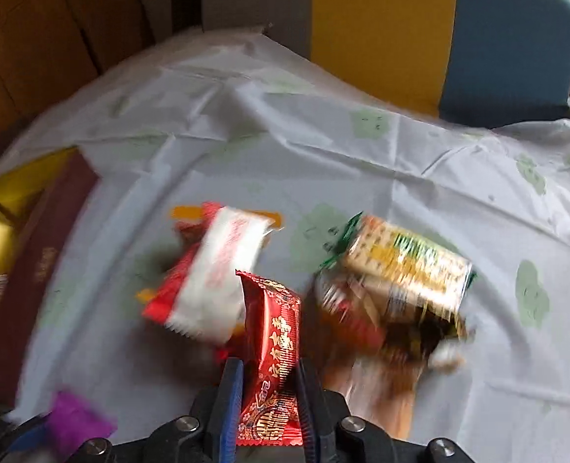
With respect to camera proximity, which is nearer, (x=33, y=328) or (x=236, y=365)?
(x=236, y=365)

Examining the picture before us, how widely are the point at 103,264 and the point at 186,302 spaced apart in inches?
5.06

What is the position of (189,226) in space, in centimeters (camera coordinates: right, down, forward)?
(-6.7, -0.5, 20.6)

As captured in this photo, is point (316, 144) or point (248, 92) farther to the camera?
point (248, 92)

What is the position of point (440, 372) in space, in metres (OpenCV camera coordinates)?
(0.103, 0.087, 0.163)

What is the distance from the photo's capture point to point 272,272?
214 mm

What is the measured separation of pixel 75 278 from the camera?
221mm

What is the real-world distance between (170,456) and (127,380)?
0.141 meters

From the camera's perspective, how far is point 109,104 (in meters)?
0.436

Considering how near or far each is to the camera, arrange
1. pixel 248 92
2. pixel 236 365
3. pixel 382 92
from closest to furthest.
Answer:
pixel 236 365, pixel 248 92, pixel 382 92

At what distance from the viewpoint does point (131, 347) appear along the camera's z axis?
0.179m

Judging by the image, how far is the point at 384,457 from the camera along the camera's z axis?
56mm

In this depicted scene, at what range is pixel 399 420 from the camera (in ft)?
0.427

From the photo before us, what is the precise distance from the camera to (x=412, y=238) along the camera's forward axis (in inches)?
8.12

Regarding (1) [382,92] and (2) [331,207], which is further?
(1) [382,92]

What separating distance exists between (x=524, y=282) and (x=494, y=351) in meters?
0.076

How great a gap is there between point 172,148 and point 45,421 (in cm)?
28.9

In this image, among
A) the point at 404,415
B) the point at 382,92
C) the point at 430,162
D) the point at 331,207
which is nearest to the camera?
the point at 404,415

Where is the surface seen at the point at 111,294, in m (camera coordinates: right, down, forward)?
(-0.137, 0.045, 0.207)

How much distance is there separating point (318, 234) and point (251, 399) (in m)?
0.146

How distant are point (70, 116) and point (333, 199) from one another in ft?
1.810

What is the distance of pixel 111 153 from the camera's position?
1.091 feet

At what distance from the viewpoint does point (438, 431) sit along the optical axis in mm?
139
